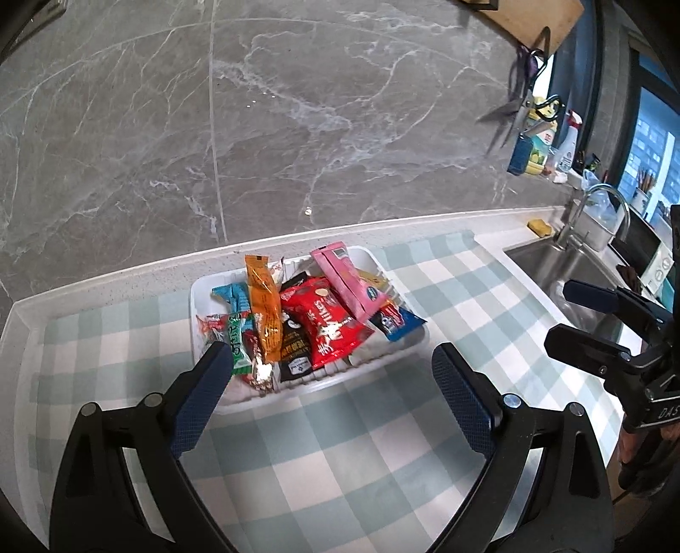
Operator: What's the z-distance of the spot at x=406, y=94 from the camera (centimetres)?
Robot: I'd say 29.5 centimetres.
Operator: is the spot at x=126, y=394 further away than 38 centimetres from cam
Robot: no
Operator: Is the spot at x=348, y=92 or the spot at x=163, y=313 the nearer one?
Robot: The spot at x=348, y=92 is in front.
Operator: How much farther into the scene does the spot at x=440, y=158 lie than the spot at x=337, y=95 (centimetres)?
Robot: The spot at x=440, y=158 sits 12.9 centimetres further back.
Operator: How far is the spot at x=427, y=91 from me, looking through this camera (centimetres)?
Robot: Close to 29.9 centimetres.
Operator: How far are the spot at x=348, y=92 and the spot at x=440, y=158 from each other (centimetres)?
Robot: Roughly 21.2 centimetres.
Operator: Between the spot at x=427, y=91 and the spot at x=126, y=394, what's the distance (centimetres)?
Robot: They're about 57.2 centimetres apart.
